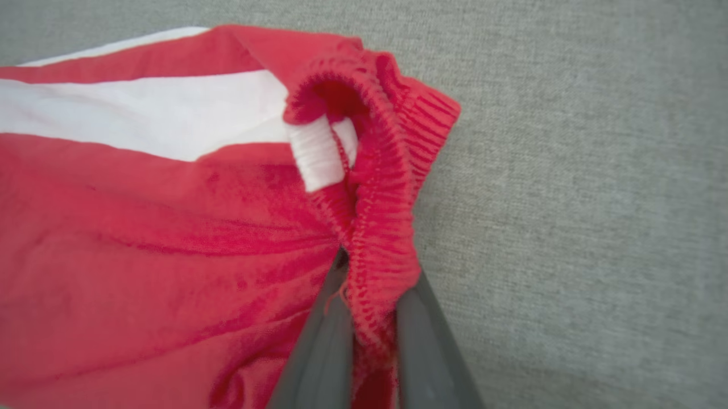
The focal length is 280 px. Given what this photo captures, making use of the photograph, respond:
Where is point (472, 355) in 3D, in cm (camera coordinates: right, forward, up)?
(3.5, 9.0, -4.9)

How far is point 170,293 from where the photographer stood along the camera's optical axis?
10.0 centimetres

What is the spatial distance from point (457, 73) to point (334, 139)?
0.203ft

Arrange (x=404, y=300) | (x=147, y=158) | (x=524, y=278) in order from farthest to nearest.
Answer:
(x=147, y=158)
(x=524, y=278)
(x=404, y=300)

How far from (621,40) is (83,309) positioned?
233mm

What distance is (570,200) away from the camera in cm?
9.3

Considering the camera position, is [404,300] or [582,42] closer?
[404,300]

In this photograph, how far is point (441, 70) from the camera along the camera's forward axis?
110mm

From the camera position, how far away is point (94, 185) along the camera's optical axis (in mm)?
114

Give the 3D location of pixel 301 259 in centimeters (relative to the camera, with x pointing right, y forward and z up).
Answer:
(-2.1, 9.6, -2.0)

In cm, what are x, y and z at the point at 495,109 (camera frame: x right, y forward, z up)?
(4.9, 10.3, 3.4)

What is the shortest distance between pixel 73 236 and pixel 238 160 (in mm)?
83

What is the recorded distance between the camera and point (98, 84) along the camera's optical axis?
0.130 metres

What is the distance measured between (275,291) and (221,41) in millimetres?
104

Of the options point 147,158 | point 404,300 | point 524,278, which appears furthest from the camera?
point 147,158

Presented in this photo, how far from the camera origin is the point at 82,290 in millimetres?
106

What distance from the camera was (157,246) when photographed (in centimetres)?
10.5

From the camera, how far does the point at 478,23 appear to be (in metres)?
0.113

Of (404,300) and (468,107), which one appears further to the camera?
(468,107)

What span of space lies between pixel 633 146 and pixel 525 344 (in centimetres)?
7.7

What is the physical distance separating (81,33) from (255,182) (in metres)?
0.169

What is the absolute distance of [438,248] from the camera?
0.318 ft
